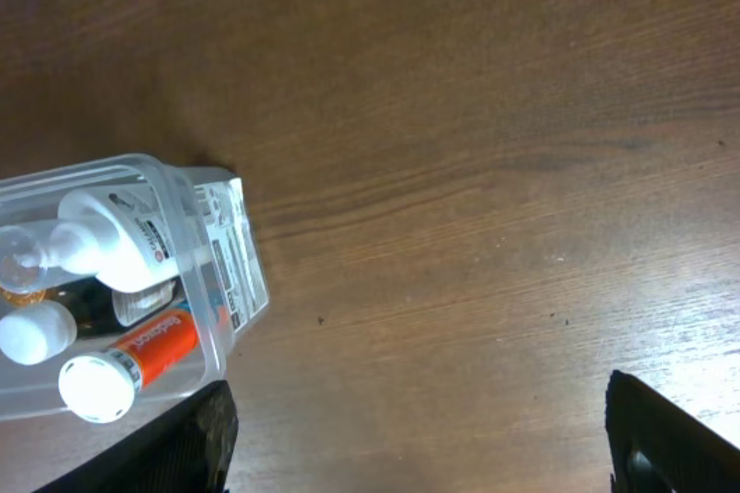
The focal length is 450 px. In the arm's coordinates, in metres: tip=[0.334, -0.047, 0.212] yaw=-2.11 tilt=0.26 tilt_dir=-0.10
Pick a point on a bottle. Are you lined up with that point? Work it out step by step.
Bottle: at (104, 242)
Where the gripper would land: (441, 230)
Offset right in the picture ≈ -0.164 m
Offset up in the picture ≈ 0.009 m (measured parallel to the ground, though from here the point appears below the landing spot)
Picture right, in the arm's axes = (cos(yaw), sin(yaw)) = (cos(-2.11), sin(-2.11)) = (-0.513, -0.858)
Picture up, in the arm's axes = (-sin(yaw), cos(yaw)) = (0.858, -0.513)
Move = offset right × picture right + offset up × picture up = -0.164 × (-0.513, -0.858) + 0.009 × (0.858, -0.513) = (0.092, 0.136) m
New position = tip + move = (0.334, -0.047) + (0.092, 0.136) = (0.426, 0.089) m
Distance to move = √(0.092² + 0.136²) = 0.164 m
Lined up (within 0.02 m)? 0.164 ≥ 0.02, so no
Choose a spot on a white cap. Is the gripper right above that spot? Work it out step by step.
White cap: at (38, 330)
Where the gripper would land: (441, 230)
Offset right in the picture ≈ -0.203 m
Offset up in the picture ≈ -0.037 m
Picture right, in the arm's axes = (cos(yaw), sin(yaw)) = (cos(-2.11), sin(-2.11)) = (-0.513, -0.858)
Picture up, in the arm's axes = (-sin(yaw), cos(yaw)) = (0.858, -0.513)
Move = offset right × picture right + offset up × picture up = -0.203 × (-0.513, -0.858) + (-0.037) × (0.858, -0.513) = (0.072, 0.193) m
New position = tip + move = (0.334, -0.047) + (0.072, 0.193) = (0.406, 0.146) m
Distance to move = √(0.072² + 0.193²) = 0.206 m
Lined up (within 0.02 m)? 0.206 ≥ 0.02, so no
